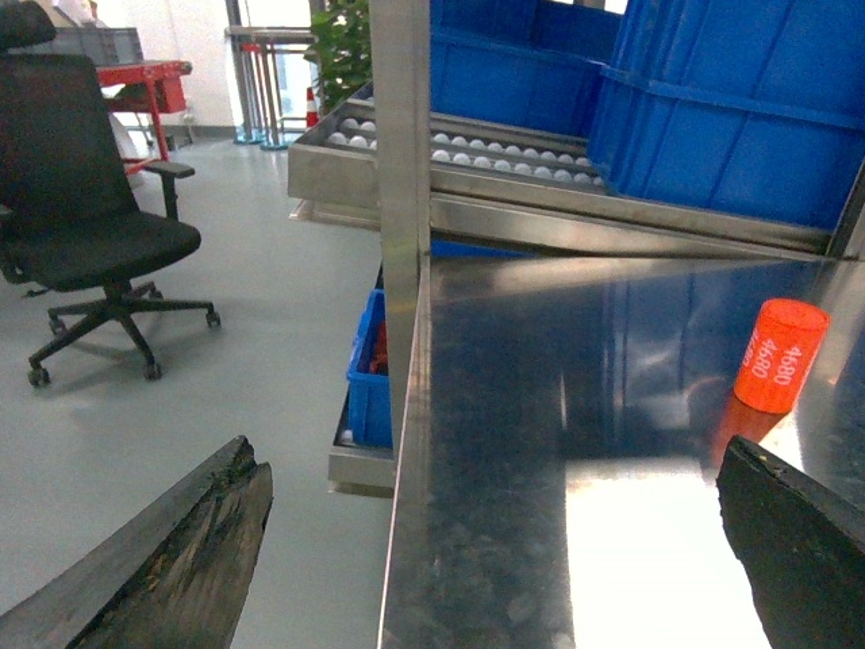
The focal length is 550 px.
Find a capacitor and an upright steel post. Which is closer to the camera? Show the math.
Capacitor: pixel (780, 354), depth: about 42.2 cm
Upright steel post: pixel (402, 129), depth: about 64.7 cm
Comparison: 42.2 < 64.7
Answer: capacitor
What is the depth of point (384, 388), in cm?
99.3
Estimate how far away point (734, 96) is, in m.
0.718
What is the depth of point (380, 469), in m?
1.026
